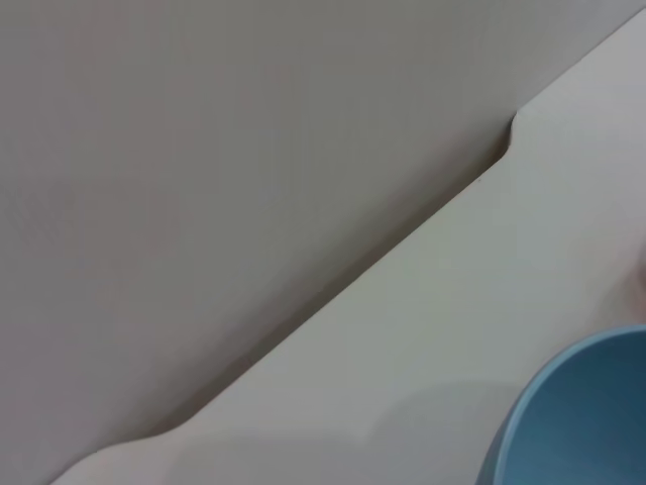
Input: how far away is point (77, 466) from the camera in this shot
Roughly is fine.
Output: 343 mm
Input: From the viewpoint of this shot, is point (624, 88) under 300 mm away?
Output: No
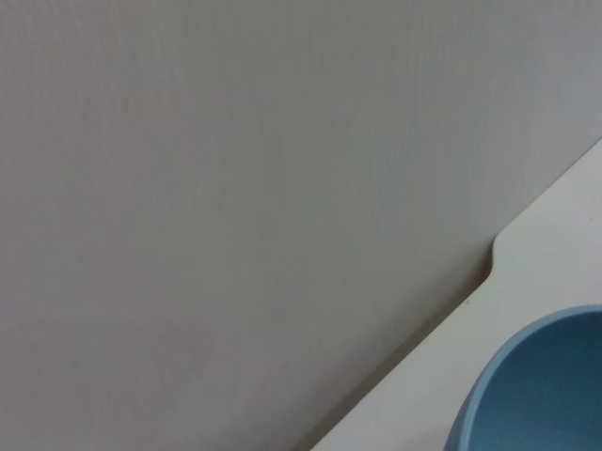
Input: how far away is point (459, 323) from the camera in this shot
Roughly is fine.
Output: 431 mm
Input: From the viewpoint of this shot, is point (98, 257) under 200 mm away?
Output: No
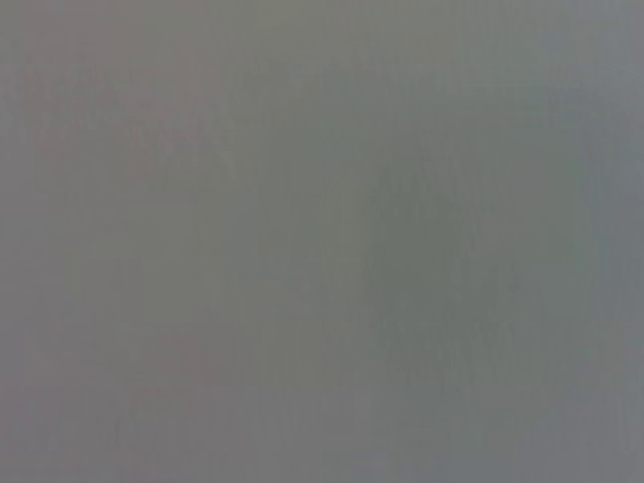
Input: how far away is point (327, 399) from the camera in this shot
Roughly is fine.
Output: 340 mm
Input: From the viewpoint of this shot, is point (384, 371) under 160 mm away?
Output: No
